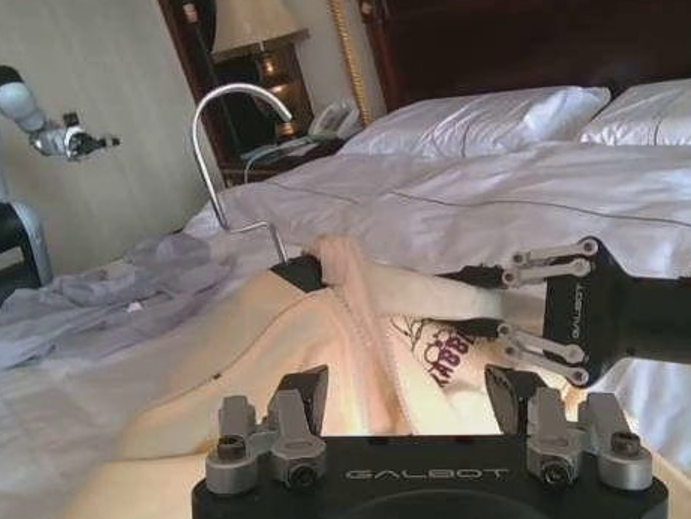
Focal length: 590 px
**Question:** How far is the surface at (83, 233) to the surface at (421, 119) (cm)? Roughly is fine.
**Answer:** About 236 centimeters apart.

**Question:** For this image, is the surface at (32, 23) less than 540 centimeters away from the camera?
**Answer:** Yes

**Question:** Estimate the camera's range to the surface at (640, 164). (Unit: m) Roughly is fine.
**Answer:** I'd estimate 1.01 meters.

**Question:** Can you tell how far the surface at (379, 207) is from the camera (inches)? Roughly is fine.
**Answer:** I'd say 48 inches.

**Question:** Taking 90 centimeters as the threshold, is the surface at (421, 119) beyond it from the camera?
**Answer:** Yes

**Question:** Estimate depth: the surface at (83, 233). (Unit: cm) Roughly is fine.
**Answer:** It's roughly 346 centimeters from the lens.

